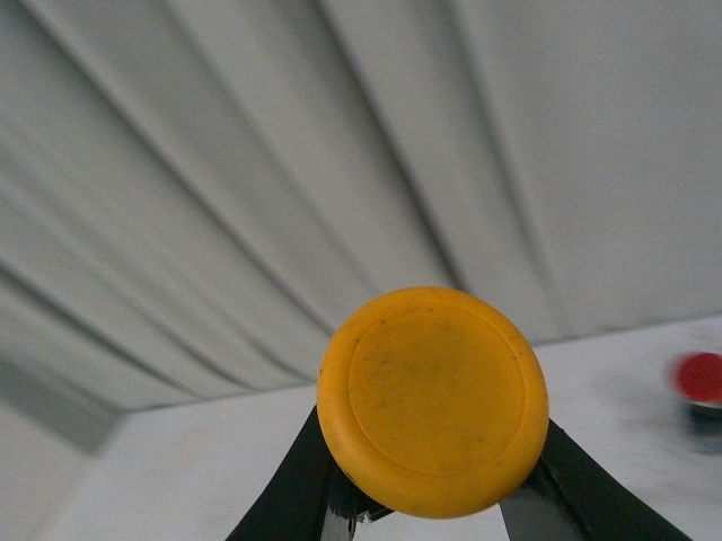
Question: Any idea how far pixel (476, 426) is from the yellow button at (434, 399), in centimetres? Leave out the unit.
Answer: 0.7

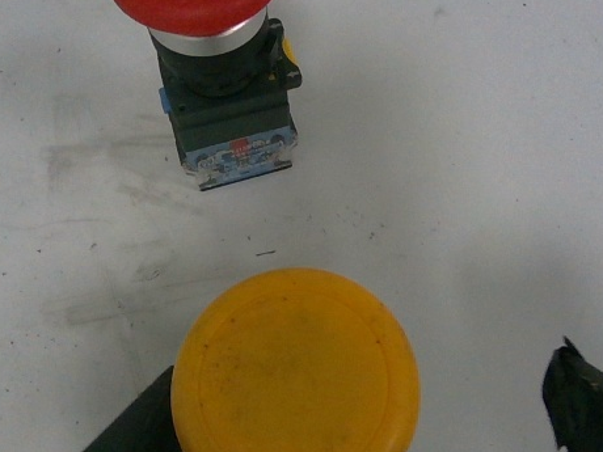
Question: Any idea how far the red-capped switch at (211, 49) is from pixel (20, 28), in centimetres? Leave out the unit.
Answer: 12.4

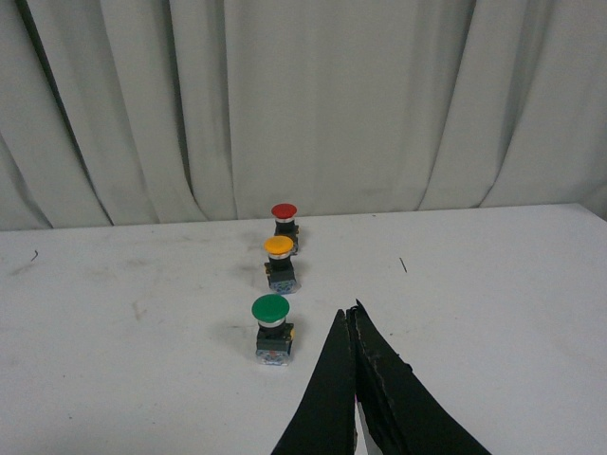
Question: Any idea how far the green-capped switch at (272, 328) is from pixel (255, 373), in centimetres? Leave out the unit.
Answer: 6.4

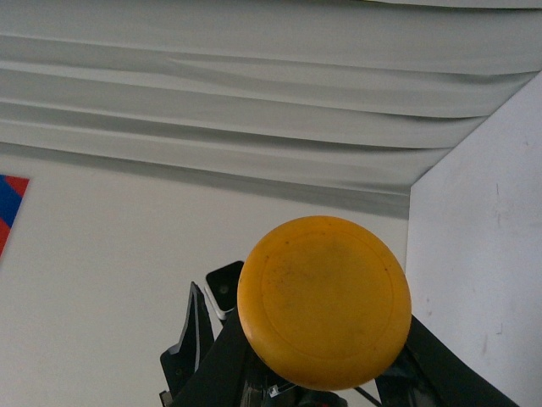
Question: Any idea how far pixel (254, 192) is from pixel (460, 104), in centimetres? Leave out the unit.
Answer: 53.8

